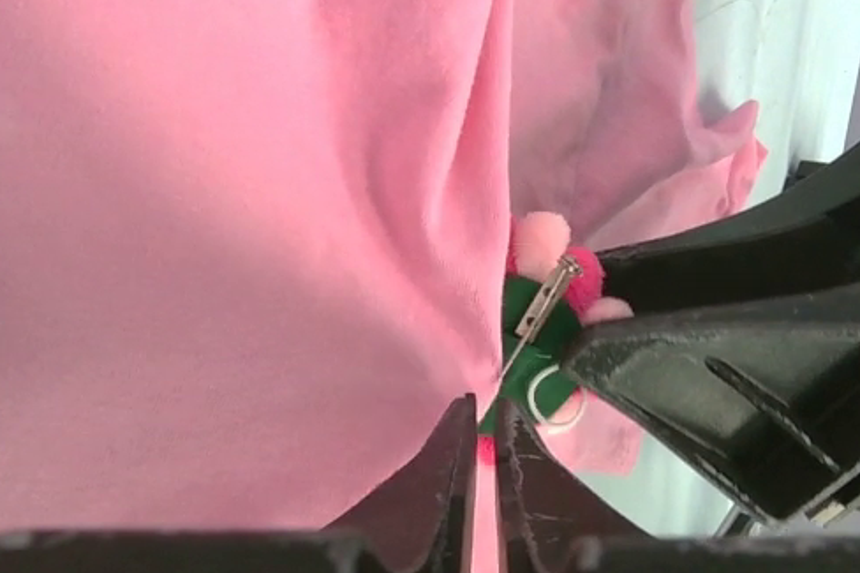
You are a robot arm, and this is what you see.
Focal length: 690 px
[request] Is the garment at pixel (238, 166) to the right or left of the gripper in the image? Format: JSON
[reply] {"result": "left"}
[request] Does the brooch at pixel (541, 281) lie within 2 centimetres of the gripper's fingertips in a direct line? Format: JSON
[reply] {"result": false}
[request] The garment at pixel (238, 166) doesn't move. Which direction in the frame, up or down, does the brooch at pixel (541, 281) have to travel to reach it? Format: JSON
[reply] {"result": "up"}
